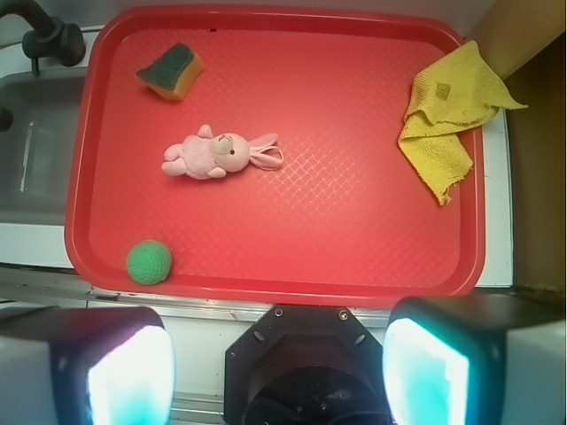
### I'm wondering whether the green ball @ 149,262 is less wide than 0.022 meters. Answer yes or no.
No.

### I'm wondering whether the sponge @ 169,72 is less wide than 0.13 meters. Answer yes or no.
Yes.

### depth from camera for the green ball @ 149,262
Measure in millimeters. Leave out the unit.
259

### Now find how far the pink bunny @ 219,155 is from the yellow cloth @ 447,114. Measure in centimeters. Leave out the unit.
23.6

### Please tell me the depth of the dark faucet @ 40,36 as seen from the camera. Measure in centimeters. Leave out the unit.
28.9

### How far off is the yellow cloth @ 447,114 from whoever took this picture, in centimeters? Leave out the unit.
29.0

